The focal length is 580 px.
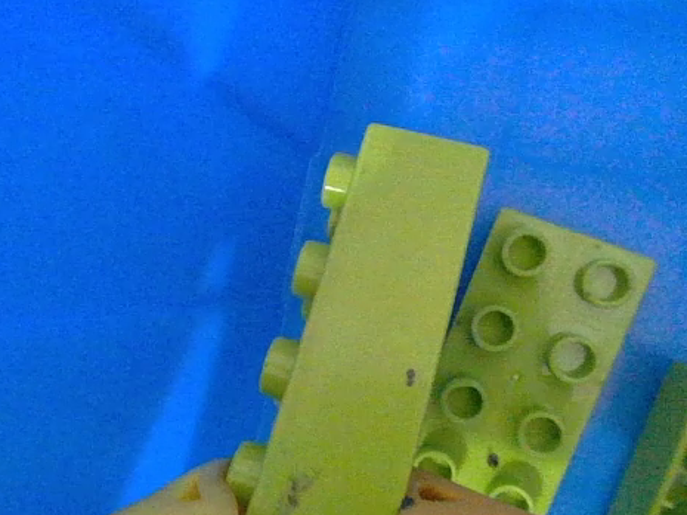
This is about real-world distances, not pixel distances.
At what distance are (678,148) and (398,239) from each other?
75mm

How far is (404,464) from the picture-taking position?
0.075 meters

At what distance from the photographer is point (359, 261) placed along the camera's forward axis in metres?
0.081

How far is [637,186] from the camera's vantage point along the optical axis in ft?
0.405

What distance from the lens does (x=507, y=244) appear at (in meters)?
0.110

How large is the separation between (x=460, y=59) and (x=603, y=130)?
0.034 metres

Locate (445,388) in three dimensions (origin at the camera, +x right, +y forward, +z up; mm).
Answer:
(19, 110, -25)

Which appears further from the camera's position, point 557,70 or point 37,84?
point 557,70

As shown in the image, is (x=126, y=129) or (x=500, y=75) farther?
(x=500, y=75)

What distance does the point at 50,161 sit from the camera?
0.072 m

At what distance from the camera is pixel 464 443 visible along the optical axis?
0.110 m

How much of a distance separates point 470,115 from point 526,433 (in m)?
0.068

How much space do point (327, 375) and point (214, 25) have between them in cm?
6.0

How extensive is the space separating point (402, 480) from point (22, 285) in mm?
55

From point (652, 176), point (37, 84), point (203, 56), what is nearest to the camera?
point (37, 84)

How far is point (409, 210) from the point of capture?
8.3cm

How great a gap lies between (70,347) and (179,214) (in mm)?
29

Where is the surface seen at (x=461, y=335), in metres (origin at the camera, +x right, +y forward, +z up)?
(0.023, 0.113, -0.015)

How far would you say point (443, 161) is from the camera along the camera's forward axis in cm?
8.4

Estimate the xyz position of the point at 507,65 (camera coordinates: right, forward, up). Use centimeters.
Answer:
(3.6, 13.0, 4.2)

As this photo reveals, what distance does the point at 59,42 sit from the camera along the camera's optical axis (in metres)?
0.069

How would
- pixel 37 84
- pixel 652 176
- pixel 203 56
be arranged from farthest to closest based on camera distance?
pixel 652 176 → pixel 203 56 → pixel 37 84

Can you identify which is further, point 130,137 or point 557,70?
point 557,70
